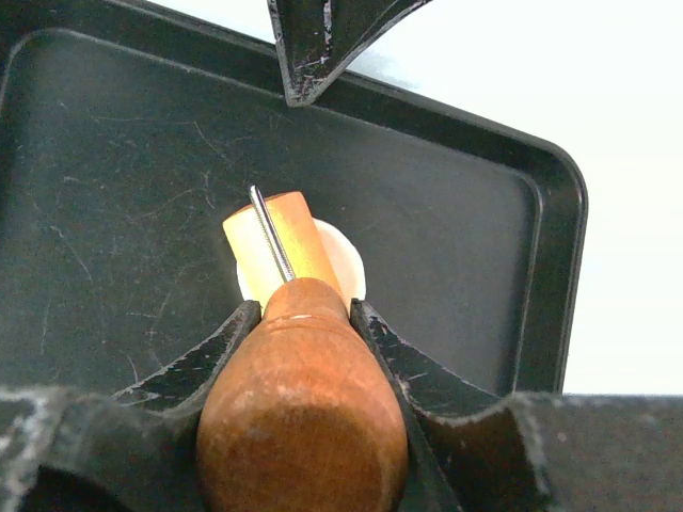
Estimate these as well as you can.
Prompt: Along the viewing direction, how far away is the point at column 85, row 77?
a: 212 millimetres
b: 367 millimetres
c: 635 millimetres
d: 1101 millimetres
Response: a: 212 millimetres

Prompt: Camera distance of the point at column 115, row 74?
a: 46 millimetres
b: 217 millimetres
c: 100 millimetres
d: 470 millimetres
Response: b: 217 millimetres

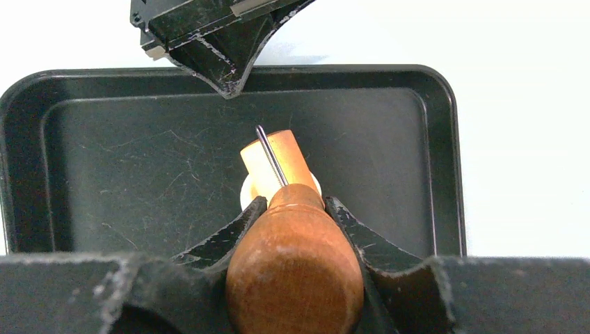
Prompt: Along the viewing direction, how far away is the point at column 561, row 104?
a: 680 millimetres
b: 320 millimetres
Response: b: 320 millimetres

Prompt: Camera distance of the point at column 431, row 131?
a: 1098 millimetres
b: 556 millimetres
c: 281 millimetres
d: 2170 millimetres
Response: c: 281 millimetres

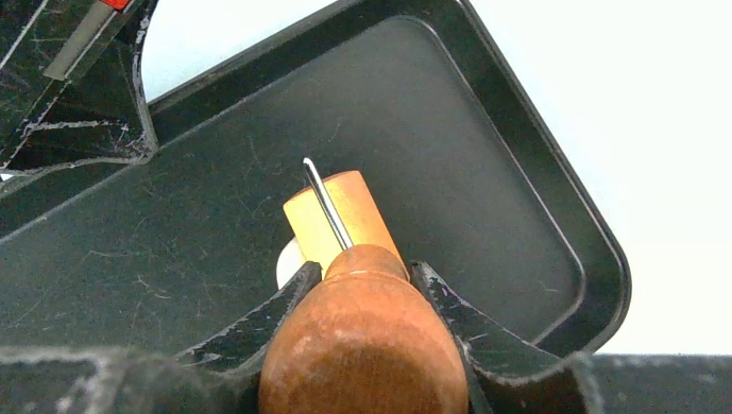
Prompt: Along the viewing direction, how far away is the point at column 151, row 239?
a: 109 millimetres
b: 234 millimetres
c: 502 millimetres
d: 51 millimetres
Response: b: 234 millimetres

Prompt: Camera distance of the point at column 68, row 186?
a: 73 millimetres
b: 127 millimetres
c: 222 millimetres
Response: c: 222 millimetres

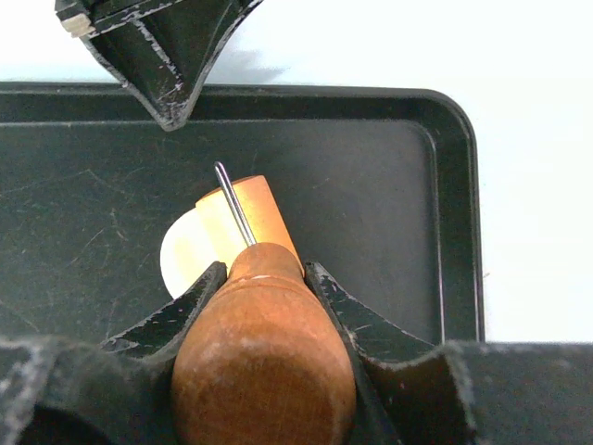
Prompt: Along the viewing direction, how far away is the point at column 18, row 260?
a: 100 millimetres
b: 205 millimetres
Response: b: 205 millimetres

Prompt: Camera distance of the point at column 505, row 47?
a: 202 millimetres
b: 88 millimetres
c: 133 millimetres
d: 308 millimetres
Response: d: 308 millimetres

